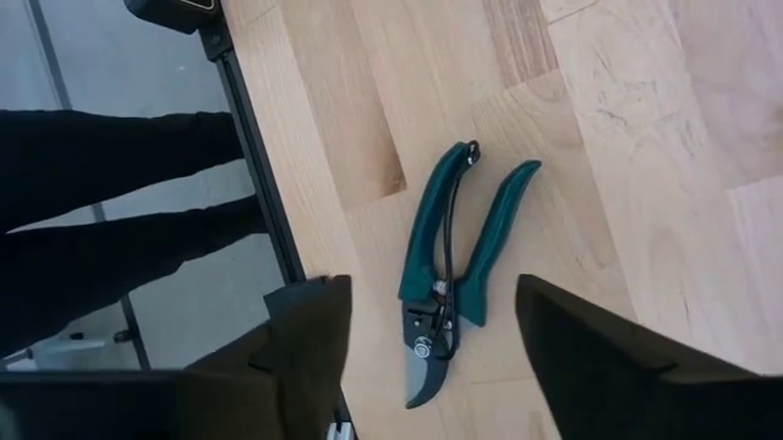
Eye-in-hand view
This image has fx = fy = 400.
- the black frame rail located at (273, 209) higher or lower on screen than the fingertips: Higher
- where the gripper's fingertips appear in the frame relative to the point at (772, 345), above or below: Above
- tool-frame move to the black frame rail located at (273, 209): Left: 9.5 cm, then down: 3.3 cm, then forward: 16.5 cm
